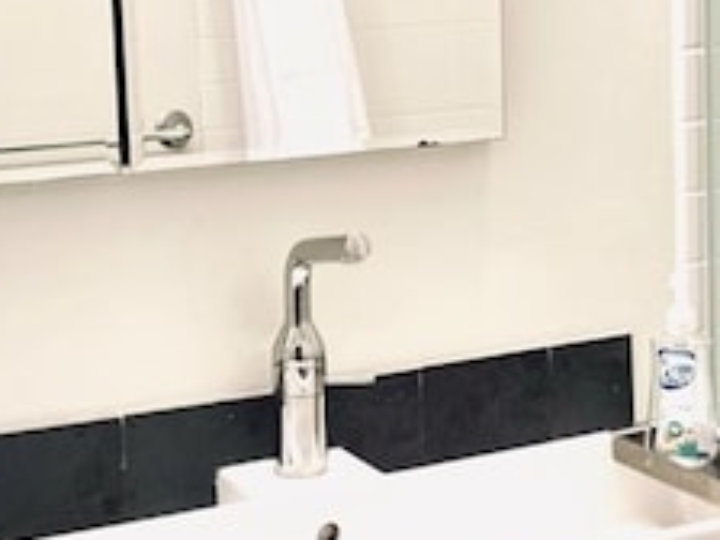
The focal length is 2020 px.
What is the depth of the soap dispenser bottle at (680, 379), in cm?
206.2
